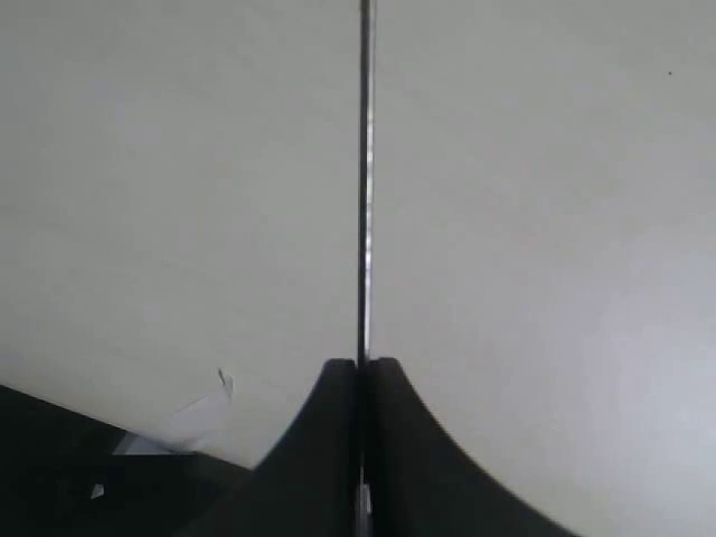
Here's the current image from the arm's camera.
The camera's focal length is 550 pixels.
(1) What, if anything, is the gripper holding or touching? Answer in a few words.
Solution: A thin, shiny metal rod
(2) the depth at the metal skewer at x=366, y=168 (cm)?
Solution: Estimated at 26.1 centimeters.
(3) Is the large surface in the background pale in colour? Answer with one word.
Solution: Yes
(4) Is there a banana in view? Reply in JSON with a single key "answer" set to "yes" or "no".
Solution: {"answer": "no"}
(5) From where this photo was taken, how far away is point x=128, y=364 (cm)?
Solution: It's roughly 25.2 centimeters from the lens.
